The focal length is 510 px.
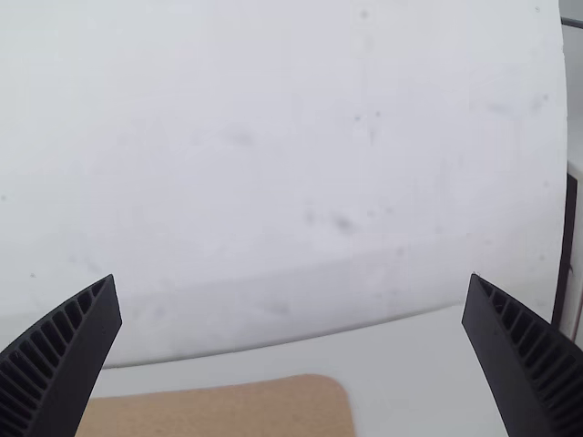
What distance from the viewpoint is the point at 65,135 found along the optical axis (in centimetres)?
67.7

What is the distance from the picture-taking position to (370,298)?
0.862 metres

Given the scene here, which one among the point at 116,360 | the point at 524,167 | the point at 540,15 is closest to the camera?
the point at 540,15

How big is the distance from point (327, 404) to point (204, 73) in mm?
467

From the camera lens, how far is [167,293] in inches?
32.24

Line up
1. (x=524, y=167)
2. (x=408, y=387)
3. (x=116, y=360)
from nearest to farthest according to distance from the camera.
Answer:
1. (x=408, y=387)
2. (x=524, y=167)
3. (x=116, y=360)

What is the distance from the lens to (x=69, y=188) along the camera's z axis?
71.6 cm

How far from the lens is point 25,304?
2.641 feet

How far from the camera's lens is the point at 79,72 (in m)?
0.637

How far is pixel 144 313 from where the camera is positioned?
2.737ft

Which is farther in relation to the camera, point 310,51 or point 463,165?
point 463,165

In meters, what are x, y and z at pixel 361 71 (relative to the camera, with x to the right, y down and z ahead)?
(0.090, -0.226, 0.680)

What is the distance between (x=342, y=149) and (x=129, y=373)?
0.435m

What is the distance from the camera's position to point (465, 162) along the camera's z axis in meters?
0.759

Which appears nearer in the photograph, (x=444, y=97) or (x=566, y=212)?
(x=444, y=97)

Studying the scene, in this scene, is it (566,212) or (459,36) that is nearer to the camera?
(459,36)

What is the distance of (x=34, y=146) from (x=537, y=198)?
85.5 centimetres

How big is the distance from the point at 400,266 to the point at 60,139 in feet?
1.948

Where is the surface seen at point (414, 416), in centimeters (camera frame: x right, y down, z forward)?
(10.4, 16.7, 40.9)

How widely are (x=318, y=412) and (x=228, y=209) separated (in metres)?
0.401

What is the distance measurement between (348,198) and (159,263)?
320 millimetres

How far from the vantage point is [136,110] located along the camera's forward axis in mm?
674

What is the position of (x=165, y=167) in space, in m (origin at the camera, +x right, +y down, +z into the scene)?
(-0.196, -0.092, 0.718)
